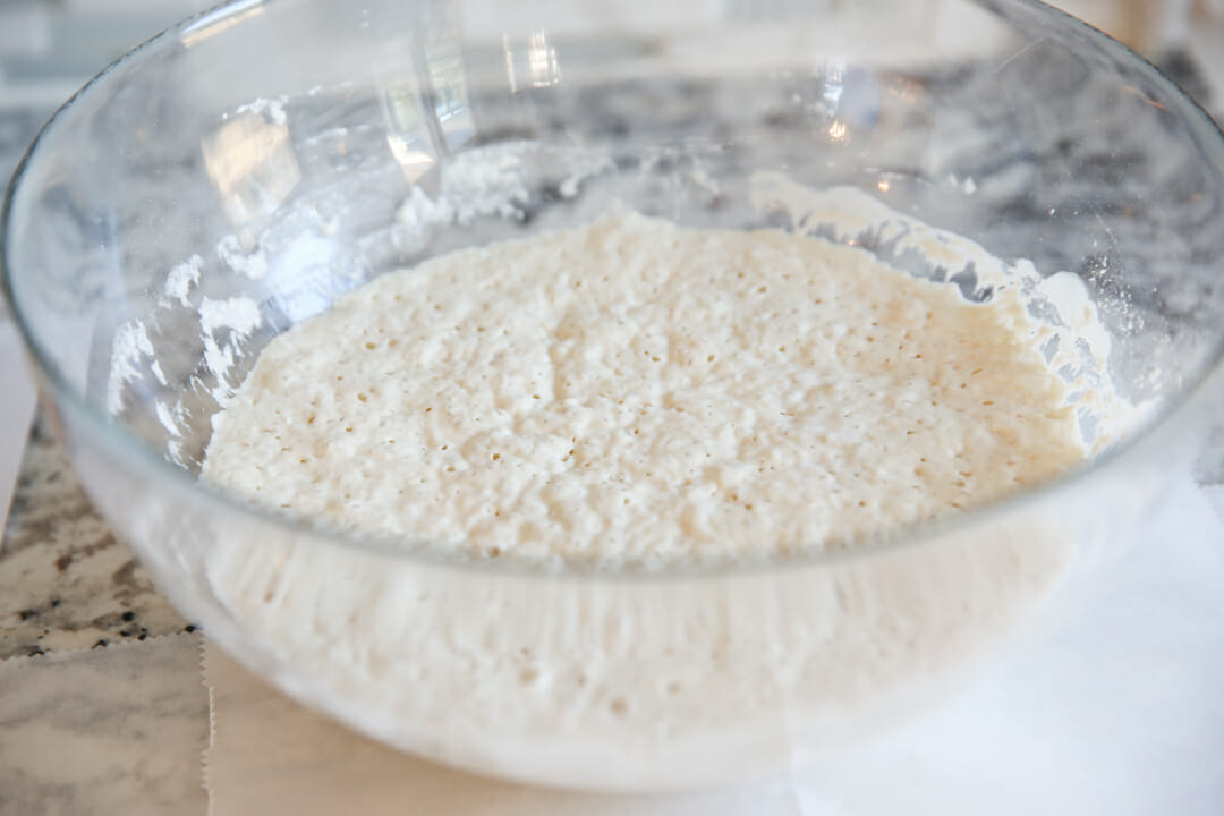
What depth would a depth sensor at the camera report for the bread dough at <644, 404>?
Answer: 33.7 centimetres
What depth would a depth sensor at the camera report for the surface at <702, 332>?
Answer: 35.9 centimetres
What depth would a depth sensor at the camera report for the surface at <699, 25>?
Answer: 43.0 centimetres
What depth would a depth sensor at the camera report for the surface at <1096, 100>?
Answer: 35.7 centimetres
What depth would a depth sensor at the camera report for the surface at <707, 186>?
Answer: 40.9 centimetres
